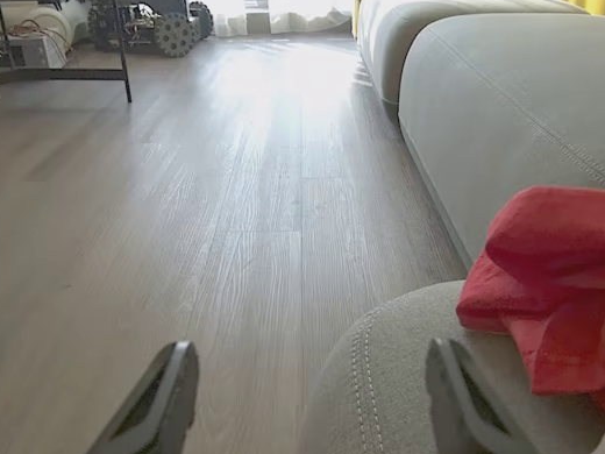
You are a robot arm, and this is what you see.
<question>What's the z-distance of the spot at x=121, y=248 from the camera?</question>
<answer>1194 millimeters</answer>
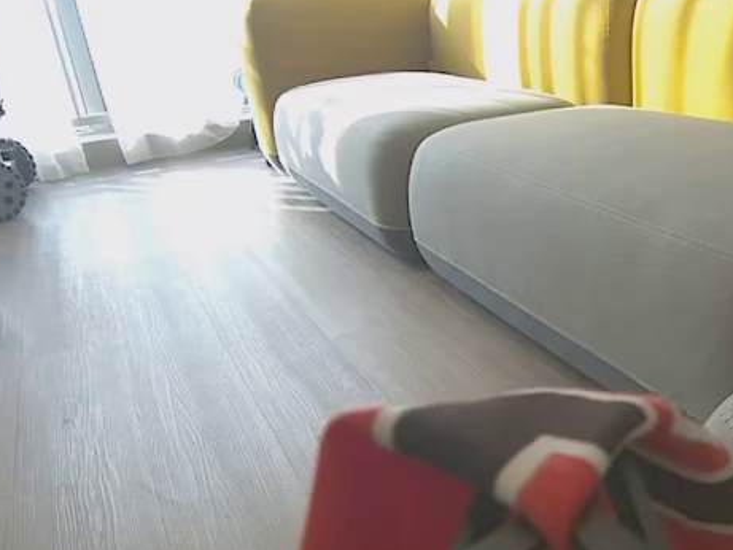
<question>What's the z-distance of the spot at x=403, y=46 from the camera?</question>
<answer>3028 millimeters</answer>
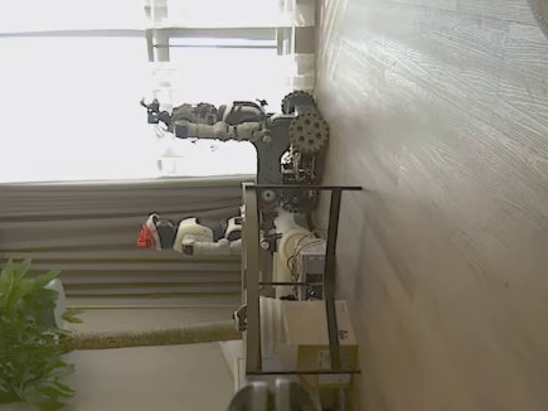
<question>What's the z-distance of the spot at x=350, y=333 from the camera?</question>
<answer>2677 millimeters</answer>
